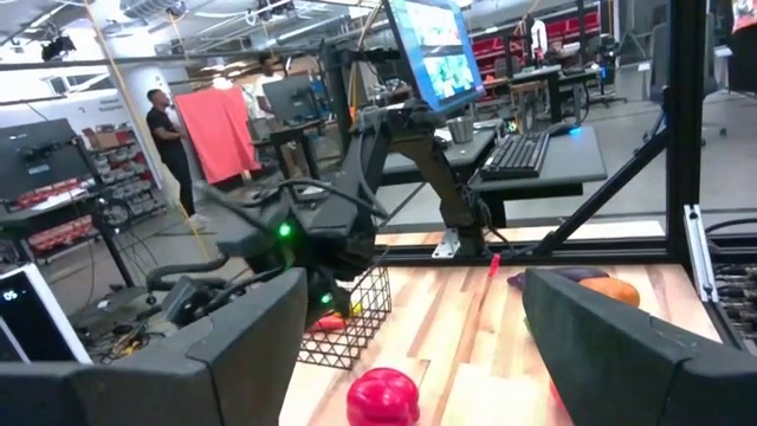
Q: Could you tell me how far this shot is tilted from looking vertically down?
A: 70°
